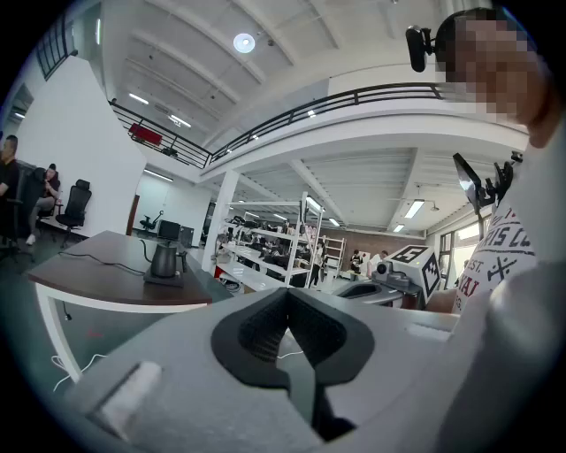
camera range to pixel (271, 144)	2.08 m
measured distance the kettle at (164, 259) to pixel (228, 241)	2.13 m
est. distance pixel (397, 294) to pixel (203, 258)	3.02 m
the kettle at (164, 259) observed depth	0.46 m
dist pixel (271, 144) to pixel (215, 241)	2.07 m
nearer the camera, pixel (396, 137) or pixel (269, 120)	pixel (396, 137)
